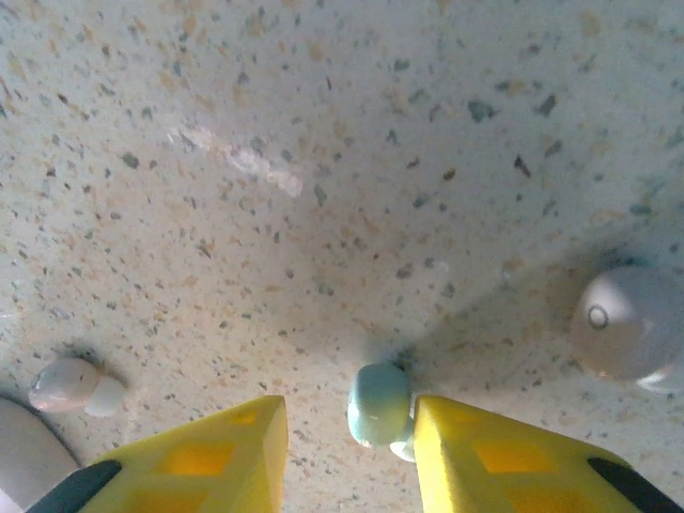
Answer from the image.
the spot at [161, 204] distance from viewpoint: 93 millimetres.
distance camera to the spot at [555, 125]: 66 millimetres.
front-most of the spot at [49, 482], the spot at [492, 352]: The spot at [492, 352].
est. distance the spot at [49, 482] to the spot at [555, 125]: 202 millimetres.
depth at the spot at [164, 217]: 94 millimetres.
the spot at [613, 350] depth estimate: 69 millimetres.
